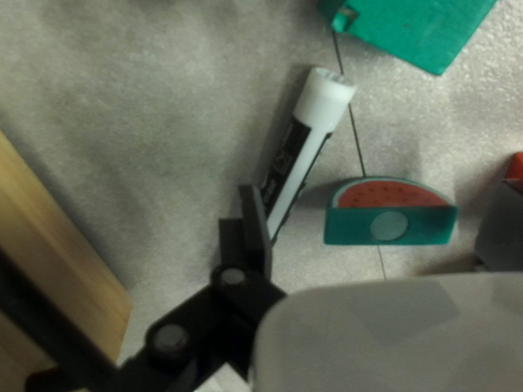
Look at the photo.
| real length of the watermelon toy | 0.05 m. |
| required jaw opening for the watermelon toy | 0.03 m. |
| the watermelon toy distance from lens | 0.17 m. |
| the black label/the green block farther from lens | The black label. |
